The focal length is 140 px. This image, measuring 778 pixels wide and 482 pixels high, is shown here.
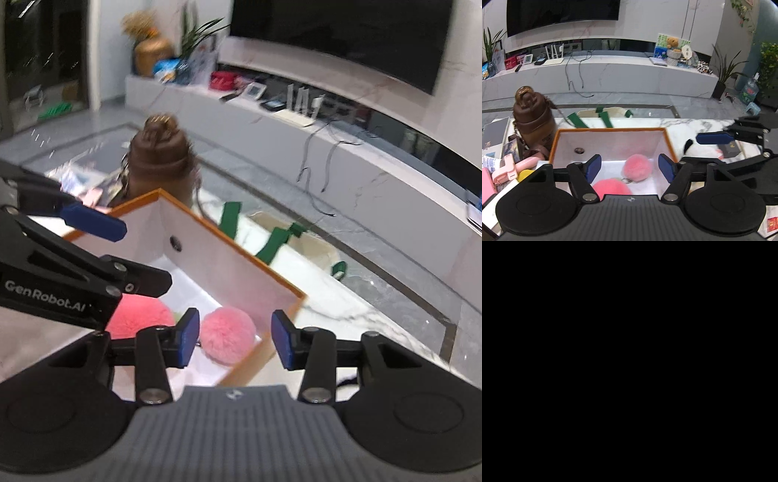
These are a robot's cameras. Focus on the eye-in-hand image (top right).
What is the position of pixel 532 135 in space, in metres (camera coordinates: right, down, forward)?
(-0.228, 0.027, 0.262)

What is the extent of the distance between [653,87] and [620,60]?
0.427 metres

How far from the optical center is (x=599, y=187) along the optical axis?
224 millimetres

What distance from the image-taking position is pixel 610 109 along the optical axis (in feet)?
1.990

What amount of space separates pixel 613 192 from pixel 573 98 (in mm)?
1165

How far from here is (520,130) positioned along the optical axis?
250 mm

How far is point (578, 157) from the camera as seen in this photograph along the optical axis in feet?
1.005

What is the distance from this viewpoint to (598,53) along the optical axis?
4.174ft

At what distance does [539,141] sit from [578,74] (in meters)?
1.028

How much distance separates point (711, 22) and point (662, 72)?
0.952 metres

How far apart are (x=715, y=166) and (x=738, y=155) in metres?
0.452

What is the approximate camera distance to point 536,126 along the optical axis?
0.260 m

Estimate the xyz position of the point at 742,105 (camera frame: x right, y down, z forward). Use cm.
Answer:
(173.7, -29.7, 162.3)

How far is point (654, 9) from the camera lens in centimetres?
99.5

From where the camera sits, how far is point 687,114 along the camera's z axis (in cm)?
123.2

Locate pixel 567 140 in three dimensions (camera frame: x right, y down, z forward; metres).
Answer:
(-0.129, 0.034, 0.259)

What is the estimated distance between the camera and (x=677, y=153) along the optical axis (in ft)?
1.235

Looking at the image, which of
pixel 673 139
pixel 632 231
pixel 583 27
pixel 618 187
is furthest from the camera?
pixel 583 27

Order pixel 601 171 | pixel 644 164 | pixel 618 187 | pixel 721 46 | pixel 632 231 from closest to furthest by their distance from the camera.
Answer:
pixel 632 231 < pixel 618 187 < pixel 644 164 < pixel 601 171 < pixel 721 46

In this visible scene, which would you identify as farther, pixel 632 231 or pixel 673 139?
pixel 673 139

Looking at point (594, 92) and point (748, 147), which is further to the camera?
point (594, 92)

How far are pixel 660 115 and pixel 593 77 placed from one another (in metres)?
0.688

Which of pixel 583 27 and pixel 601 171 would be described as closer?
pixel 601 171
